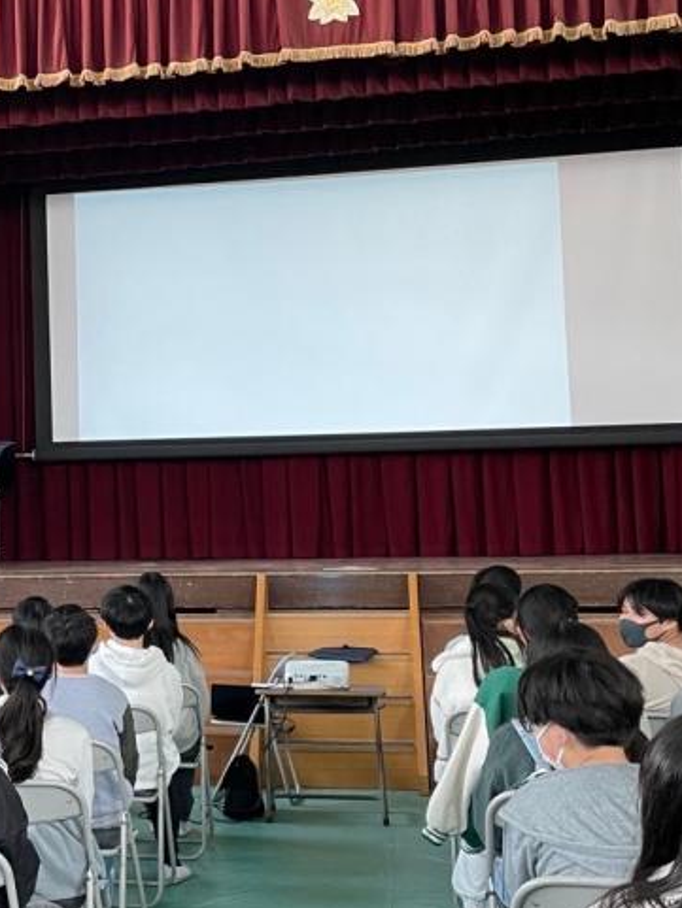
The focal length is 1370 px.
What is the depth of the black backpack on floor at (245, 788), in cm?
518.8
